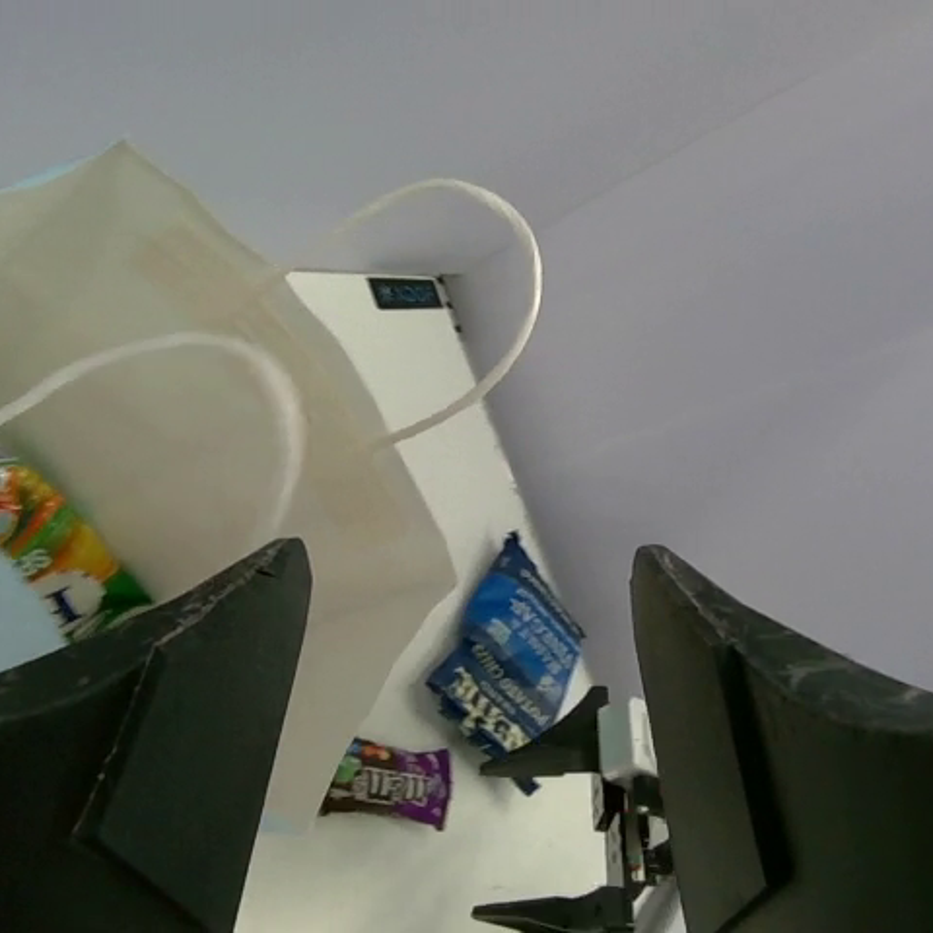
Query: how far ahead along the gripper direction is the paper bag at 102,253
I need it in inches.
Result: approx. 6.4in
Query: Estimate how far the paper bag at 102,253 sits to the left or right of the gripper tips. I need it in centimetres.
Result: 14.4cm to the left
